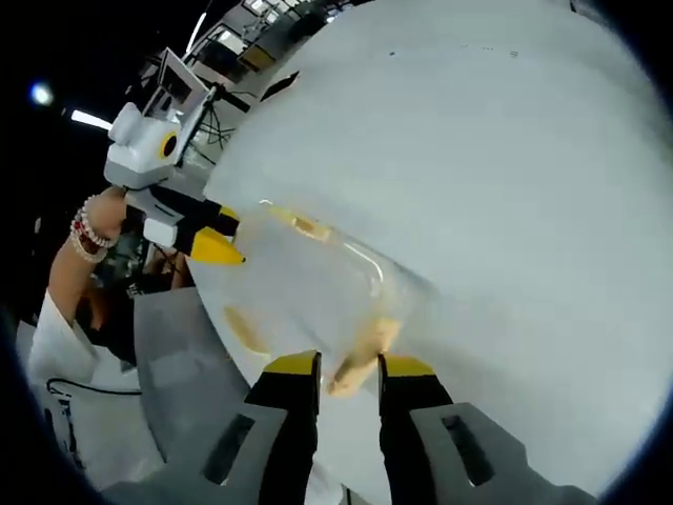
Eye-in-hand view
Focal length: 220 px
**Question:** which is deeper the spot at pixel 329,134 or the spot at pixel 341,332
**Answer:** The spot at pixel 329,134 is further.

**Question:** please estimate depth for the spot at pixel 384,122
**Answer:** About 236 mm from the camera.

**Question:** Find the depth of the spot at pixel 251,186.
**Answer:** It's 376 mm away.

